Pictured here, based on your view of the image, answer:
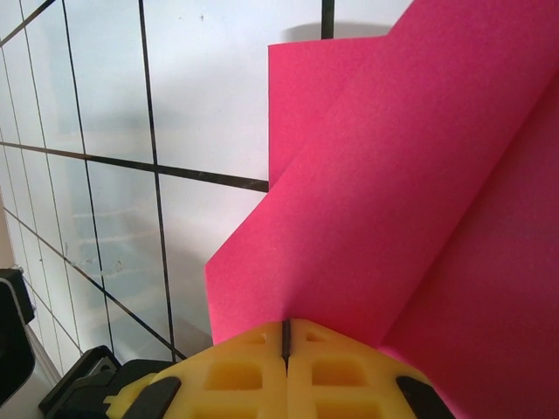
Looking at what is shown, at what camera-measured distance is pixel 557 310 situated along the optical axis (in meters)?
0.063

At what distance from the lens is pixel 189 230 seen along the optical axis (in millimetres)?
155

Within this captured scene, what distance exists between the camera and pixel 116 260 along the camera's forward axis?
0.747 ft

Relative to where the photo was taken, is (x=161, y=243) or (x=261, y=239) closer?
(x=261, y=239)

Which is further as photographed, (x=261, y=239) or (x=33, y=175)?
(x=33, y=175)

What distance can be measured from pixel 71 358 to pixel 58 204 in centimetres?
19.8

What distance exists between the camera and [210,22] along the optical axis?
0.119 metres

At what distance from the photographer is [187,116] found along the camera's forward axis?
0.140m

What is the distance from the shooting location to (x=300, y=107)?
88 mm

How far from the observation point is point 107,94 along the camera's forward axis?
18.9 cm

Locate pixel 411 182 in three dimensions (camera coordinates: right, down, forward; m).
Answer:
(0.027, -0.006, 0.071)

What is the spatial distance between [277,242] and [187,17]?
94 mm

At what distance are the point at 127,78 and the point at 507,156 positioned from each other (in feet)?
0.551

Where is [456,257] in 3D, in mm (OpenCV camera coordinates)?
(37, 9, 72)

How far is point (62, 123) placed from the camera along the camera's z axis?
255 millimetres

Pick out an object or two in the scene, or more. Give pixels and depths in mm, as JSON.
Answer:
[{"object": "paper", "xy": [393, 193], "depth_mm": 73}]

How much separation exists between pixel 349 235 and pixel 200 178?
81 millimetres

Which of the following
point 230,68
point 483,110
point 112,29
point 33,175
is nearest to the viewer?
point 483,110
